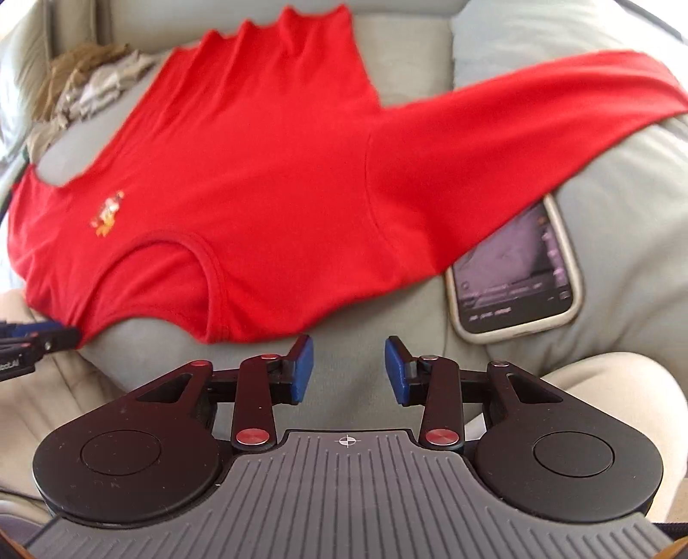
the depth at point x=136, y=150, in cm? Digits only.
30.2
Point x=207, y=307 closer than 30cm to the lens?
Yes
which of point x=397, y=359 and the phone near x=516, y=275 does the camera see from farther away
phone near x=516, y=275
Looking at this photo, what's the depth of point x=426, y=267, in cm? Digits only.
19.4
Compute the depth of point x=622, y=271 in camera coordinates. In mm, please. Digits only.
135
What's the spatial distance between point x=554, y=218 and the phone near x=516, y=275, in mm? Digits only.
46
